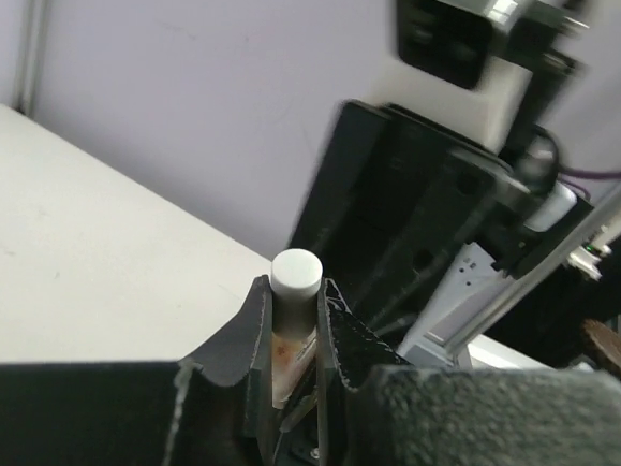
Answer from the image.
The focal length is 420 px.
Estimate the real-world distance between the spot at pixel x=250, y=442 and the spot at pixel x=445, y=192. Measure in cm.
13 cm
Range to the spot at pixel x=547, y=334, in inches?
71 in
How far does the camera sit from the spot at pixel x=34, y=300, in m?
0.53 m
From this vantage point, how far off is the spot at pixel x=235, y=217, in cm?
87 cm
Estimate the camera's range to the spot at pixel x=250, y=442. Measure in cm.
6 cm
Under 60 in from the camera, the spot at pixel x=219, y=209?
yes
